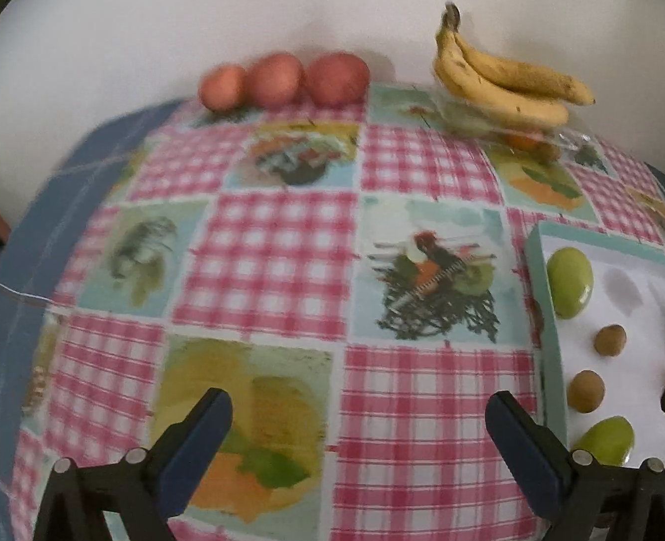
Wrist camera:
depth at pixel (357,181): 24.9 cm
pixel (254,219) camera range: 23.4 cm
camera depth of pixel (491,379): 15.6 cm
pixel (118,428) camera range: 14.8 cm
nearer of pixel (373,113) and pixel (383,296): pixel (383,296)
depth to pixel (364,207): 23.2 cm
